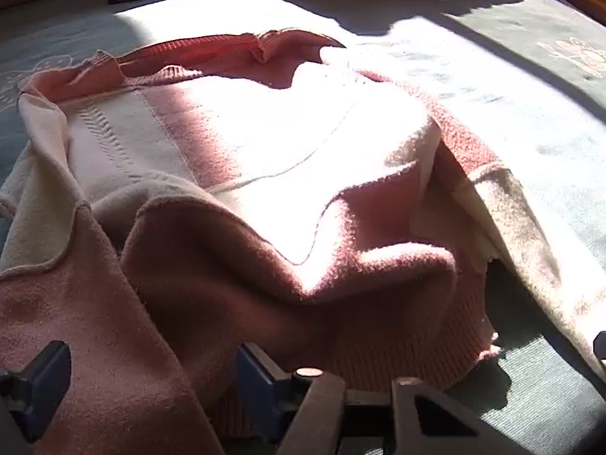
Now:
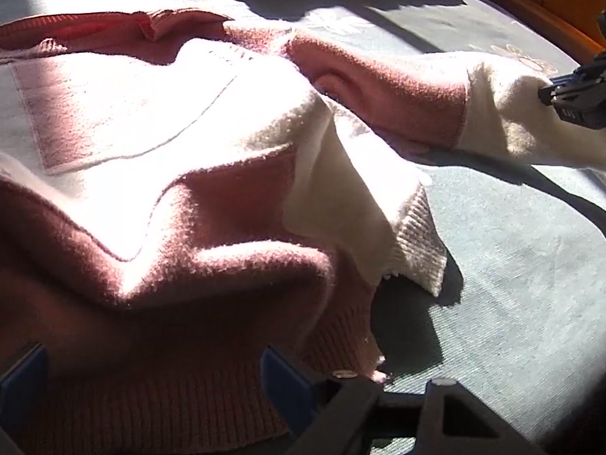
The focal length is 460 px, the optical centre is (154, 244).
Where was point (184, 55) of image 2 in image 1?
[299, 78]
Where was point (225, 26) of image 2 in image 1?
[330, 49]
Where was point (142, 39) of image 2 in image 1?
[253, 61]
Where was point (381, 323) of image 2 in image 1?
[492, 307]
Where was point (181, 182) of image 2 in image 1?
[340, 198]
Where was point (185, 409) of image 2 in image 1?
[355, 383]
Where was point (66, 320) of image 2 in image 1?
[265, 315]
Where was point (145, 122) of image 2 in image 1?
[280, 143]
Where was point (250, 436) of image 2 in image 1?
hidden
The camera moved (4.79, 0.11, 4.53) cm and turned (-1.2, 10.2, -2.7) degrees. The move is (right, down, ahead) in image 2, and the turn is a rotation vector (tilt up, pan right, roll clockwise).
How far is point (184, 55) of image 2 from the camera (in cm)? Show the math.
Same point in image 1: (299, 78)
Lens distortion: too large to triangulate
Depth by eye ~ 39.2 cm
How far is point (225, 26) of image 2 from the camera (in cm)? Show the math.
Same point in image 1: (330, 49)
Lens distortion: too large to triangulate
Depth by eye ~ 41.2 cm
